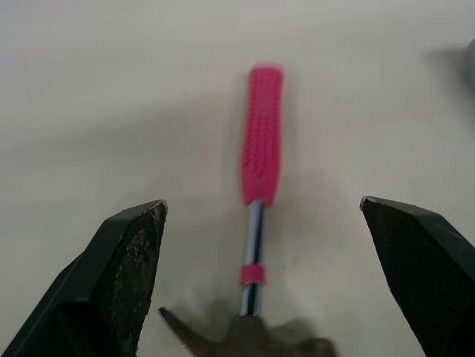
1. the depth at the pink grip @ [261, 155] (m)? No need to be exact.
0.17 metres, roughly.
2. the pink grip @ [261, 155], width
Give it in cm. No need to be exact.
Best guess: 2 centimetres.
